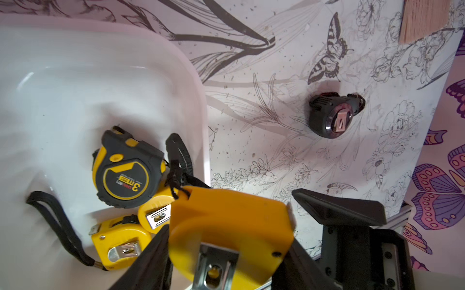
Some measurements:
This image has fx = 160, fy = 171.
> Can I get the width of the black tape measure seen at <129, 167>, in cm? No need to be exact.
About 6 centimeters
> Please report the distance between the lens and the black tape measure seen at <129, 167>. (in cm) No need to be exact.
About 15 centimeters
